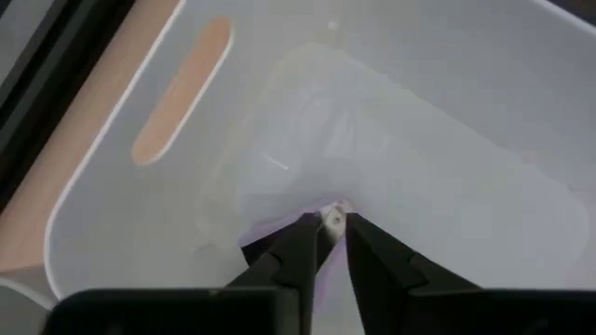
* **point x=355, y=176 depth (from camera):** 15.3 centimeters
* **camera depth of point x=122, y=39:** 16.6 centimeters
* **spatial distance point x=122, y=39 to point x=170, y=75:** 10.4 centimeters
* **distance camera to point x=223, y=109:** 15.7 centimeters
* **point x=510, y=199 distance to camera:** 14.7 centimeters
